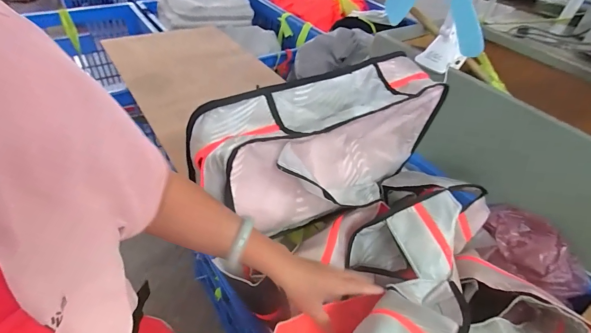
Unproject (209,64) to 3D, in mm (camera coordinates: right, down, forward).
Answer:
(-313, -369, 1162)

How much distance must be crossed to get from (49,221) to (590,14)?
1455 mm

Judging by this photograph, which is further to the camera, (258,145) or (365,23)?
(365,23)

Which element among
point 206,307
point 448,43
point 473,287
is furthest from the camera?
point 206,307

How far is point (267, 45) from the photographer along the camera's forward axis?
150.5 cm

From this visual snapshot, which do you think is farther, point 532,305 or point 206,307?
point 206,307

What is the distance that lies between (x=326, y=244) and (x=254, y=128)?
27.1cm

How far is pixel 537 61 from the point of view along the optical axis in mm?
947

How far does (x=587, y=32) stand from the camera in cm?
102.2

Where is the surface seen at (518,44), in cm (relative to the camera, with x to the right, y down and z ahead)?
(68.5, -37.3, 98.0)

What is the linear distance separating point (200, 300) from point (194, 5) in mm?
1250

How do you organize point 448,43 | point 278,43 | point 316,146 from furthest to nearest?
point 278,43, point 448,43, point 316,146

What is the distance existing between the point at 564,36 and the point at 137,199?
1.29 meters

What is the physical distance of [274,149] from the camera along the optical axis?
0.45 m

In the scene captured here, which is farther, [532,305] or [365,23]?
[365,23]

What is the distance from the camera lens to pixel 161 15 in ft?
4.76

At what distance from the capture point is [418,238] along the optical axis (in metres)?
0.56

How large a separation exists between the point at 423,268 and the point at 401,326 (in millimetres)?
185

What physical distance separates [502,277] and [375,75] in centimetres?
46.7

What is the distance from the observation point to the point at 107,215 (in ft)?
0.81

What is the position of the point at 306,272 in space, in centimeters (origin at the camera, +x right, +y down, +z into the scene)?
(1.5, 14.5, 43.7)

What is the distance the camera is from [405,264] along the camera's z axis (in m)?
0.57

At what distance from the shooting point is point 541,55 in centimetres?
94.1
